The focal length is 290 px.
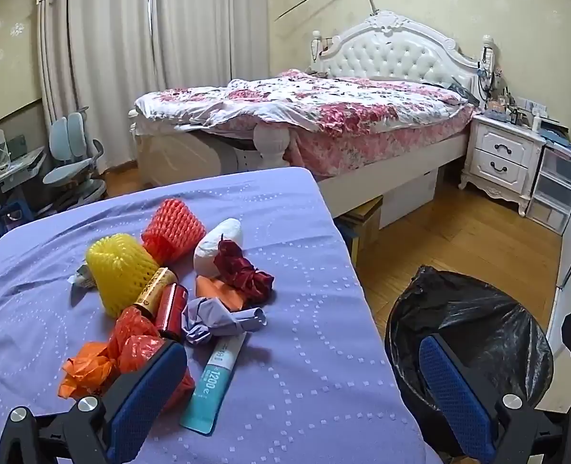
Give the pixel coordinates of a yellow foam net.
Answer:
(119, 273)

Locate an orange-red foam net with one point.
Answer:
[173, 230]

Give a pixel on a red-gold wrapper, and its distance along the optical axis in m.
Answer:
(164,301), 0.228 m

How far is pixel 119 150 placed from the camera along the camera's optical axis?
250.2cm

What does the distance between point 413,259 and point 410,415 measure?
1.164m

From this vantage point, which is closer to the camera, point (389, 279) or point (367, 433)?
point (367, 433)

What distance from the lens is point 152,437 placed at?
144 millimetres

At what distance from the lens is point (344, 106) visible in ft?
2.967

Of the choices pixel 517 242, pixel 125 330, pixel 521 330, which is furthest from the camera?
pixel 517 242

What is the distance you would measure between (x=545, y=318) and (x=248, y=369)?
4.217 ft

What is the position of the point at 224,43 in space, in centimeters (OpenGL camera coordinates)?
(-67.9, 206.8, -265.7)

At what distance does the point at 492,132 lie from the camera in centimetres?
146.8

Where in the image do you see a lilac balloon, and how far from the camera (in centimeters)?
[221,320], 19.5 centimeters

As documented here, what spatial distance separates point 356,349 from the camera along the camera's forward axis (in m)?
0.195

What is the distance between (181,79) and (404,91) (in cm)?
217.0

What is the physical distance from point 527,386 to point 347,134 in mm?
797

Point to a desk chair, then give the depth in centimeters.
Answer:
(74, 162), 196.4 centimeters

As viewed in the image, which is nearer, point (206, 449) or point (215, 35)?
point (206, 449)

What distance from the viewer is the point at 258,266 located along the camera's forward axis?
0.948 feet

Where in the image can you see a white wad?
(212,242)

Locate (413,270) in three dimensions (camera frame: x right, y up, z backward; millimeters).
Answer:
(539, -154, -1145)

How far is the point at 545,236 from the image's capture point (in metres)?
1.287

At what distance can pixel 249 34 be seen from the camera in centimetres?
278.2
